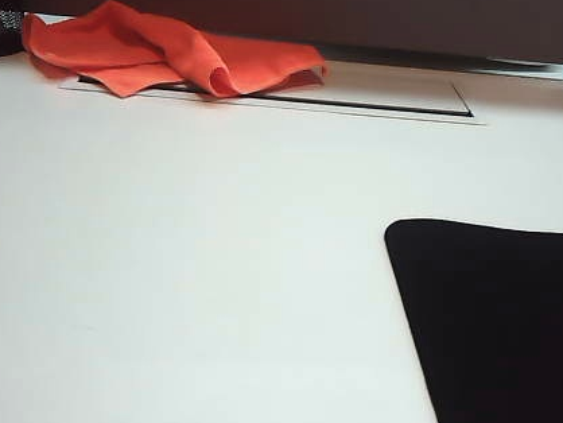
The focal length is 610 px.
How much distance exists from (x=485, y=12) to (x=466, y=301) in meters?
0.437

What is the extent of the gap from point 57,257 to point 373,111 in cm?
34.1

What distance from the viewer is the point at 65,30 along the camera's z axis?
25.15 inches

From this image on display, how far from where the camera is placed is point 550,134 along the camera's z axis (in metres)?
0.580

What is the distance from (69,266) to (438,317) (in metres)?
0.208

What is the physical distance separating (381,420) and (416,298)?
92mm

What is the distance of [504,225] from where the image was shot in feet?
1.400

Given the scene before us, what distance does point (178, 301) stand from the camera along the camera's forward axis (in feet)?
1.085

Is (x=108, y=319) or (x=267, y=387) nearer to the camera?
(x=267, y=387)

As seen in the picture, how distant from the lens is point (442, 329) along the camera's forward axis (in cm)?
32.3

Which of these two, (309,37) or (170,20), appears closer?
(170,20)

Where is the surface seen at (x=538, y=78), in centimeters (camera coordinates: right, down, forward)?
(30.2, -15.6, 71.9)

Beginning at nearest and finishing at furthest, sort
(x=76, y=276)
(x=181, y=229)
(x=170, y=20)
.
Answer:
(x=76, y=276) → (x=181, y=229) → (x=170, y=20)

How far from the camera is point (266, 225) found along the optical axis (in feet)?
1.319

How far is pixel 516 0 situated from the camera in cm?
66.3

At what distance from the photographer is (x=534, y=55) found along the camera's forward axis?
697 millimetres

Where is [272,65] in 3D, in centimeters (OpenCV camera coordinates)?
(-0.8, -14.3, 61.4)

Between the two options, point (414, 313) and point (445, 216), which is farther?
point (445, 216)

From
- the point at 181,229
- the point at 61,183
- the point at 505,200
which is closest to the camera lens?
the point at 181,229

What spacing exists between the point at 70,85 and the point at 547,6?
498 mm

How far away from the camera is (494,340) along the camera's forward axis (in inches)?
12.52

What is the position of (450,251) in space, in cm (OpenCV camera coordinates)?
(10.9, 2.5, 38.8)

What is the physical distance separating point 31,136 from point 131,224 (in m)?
0.146
